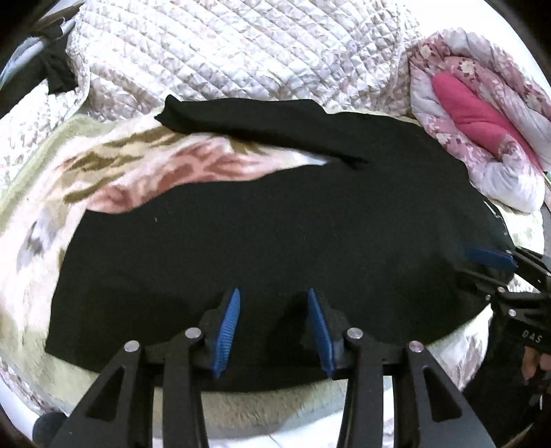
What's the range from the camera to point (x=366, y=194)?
20.3 cm.

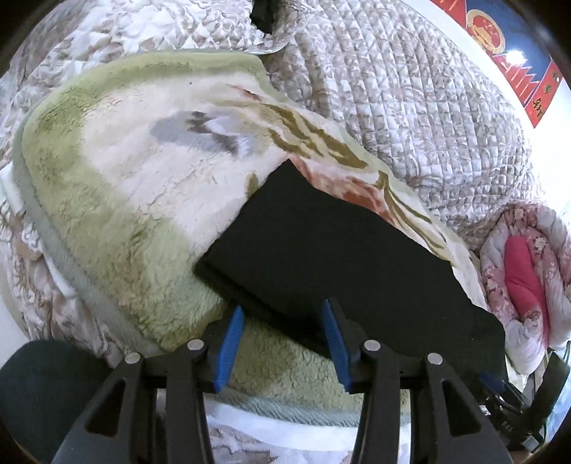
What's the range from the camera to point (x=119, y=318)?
7.4 cm.

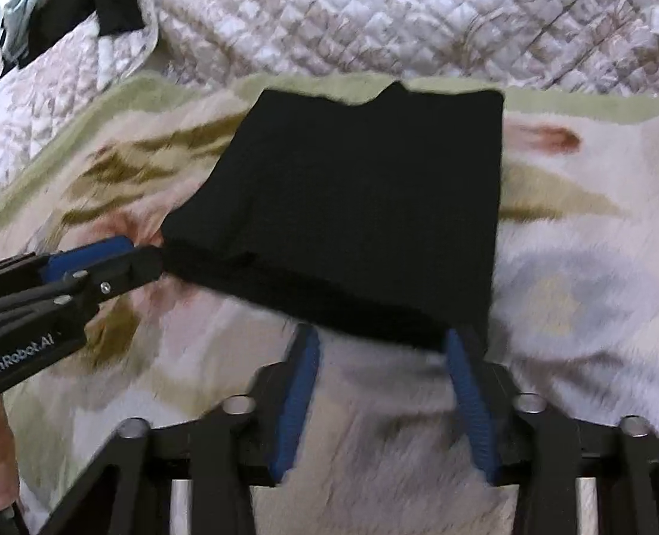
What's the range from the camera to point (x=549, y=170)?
20.3 cm.

